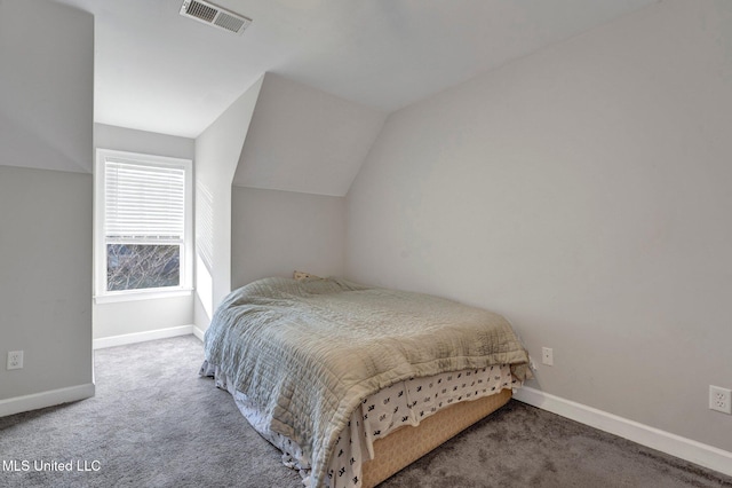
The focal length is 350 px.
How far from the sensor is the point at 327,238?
3.93 metres

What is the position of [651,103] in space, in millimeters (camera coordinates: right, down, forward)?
(1567, -769, 1933)

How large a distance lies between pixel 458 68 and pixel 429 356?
208 centimetres

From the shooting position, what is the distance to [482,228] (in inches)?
107

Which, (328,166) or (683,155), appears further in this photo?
(328,166)

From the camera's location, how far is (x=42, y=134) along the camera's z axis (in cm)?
218

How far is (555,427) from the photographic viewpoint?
2111 millimetres

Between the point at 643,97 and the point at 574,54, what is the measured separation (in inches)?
20.5

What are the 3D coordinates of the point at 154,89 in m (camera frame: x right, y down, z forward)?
(-1.75, -1.28, 2.93)

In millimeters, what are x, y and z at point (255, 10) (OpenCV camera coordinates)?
(-623, -1314, 1986)

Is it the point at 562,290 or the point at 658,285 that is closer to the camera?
the point at 658,285

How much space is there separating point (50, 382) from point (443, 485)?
2.50 m

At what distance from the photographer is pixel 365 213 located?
12.5ft

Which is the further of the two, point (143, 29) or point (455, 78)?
point (455, 78)

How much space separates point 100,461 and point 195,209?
112 inches

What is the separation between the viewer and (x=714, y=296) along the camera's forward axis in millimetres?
1739

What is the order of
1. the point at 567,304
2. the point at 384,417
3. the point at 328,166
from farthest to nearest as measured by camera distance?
the point at 328,166
the point at 567,304
the point at 384,417

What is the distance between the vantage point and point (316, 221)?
3828 millimetres

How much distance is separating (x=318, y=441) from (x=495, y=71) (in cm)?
267

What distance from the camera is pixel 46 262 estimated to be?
226 cm

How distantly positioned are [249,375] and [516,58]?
9.08 ft

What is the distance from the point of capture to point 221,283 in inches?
134

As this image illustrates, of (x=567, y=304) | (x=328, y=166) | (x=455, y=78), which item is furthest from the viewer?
(x=328, y=166)
